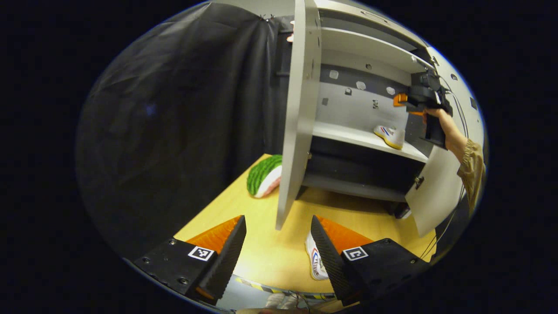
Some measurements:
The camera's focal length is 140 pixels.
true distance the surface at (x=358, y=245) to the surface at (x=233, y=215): 46.1 centimeters
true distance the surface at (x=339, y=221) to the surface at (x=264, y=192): 31.3 centimeters
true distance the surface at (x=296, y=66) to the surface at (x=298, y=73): 1.1 centimeters
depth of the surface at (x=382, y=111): 46.1 centimeters
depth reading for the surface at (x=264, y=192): 52.4 centimeters
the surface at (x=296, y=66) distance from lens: 13.5 centimeters
